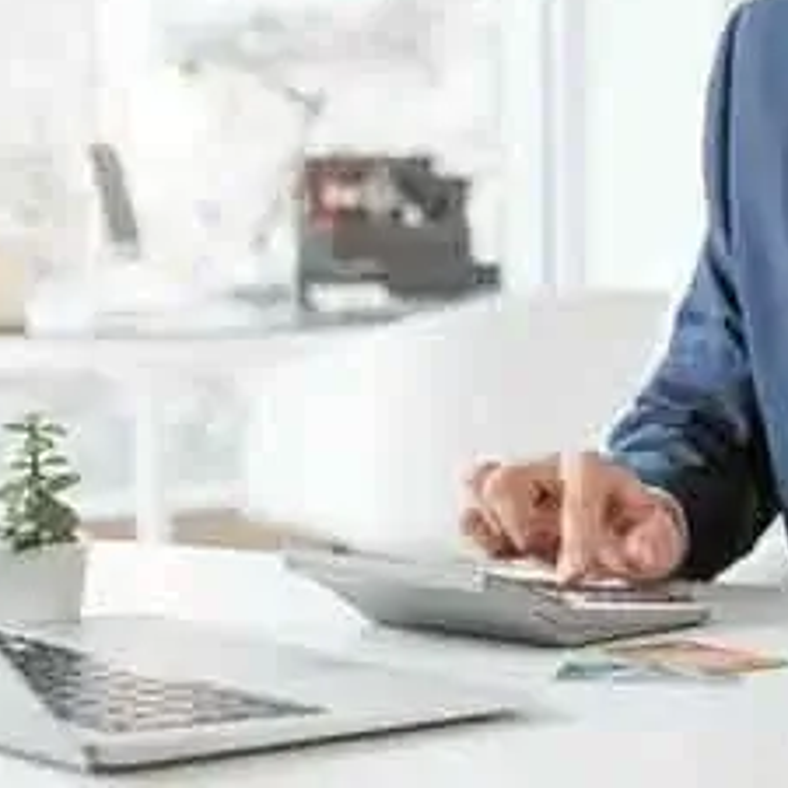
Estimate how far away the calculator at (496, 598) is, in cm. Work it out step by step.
Edge pixels: (285, 563), (704, 622)
Physical size ≈ 17.4 cm
Size in the image = sqrt((704 - 285)^2 + (622 - 563)^2) = 423 px
Focal length ≈ 4220 px
Depth = focal length * physical size / size in the image = 4220 * 17.4 / 423 = 173.6 cm
